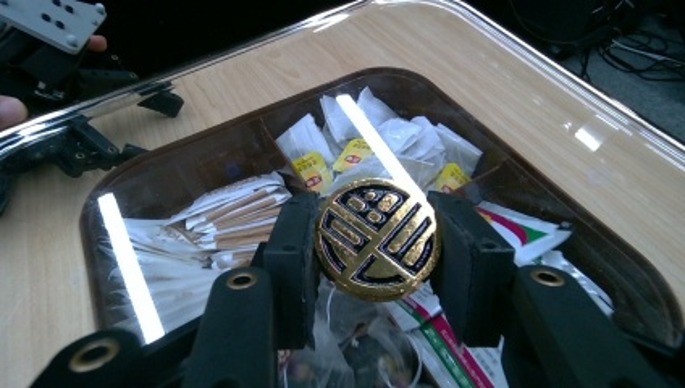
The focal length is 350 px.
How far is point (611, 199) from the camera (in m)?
0.277
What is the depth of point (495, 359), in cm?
16.6
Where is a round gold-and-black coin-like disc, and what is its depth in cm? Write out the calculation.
Pixel: (377, 241)
Opposite edges: (377, 180), (377, 301)
Span in the image = 301 - 180 = 121 px
Real span ≈ 3.2 cm
Distance from the camera = focal length × real span / span in the image = 350 × 3.2 / 121 = 9.3 cm
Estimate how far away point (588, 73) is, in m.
1.426
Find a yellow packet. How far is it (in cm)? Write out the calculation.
Pixel: (310, 165)
Opposite edges: (304, 155), (321, 189)
Span in the image = √((321 - 304)² + (189 - 155)²) = 38 px
Real span ≈ 2.9 cm
Distance from the camera = focal length × real span / span in the image = 350 × 2.9 / 38 = 26.7 cm
